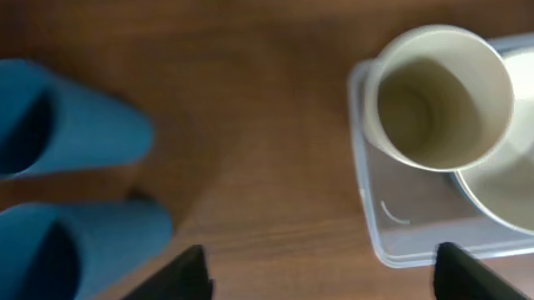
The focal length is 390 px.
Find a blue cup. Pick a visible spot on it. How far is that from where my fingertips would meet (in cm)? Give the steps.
Where the fingertips would meet: pixel (321, 264), depth ~ 9.5 cm
Blue cup: pixel (32, 125), depth ~ 36.6 cm
Ahead = object depth - fingertip depth = 36.6 - 9.5 = 27.1 cm
Right of the fingertips ~ -28.1 cm
Down from the fingertips ~ -3.6 cm
Total distance = sqrt(ahead**2 + right**2 + down**2) = sqrt(27.1**2 + (-28.1)**2 + (-3.6)**2) = 39.2 cm
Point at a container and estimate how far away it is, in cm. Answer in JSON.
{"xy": [421, 214], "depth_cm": 42.9}
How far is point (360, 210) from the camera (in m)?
0.43
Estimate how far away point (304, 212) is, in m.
0.44
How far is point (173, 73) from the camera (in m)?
0.46
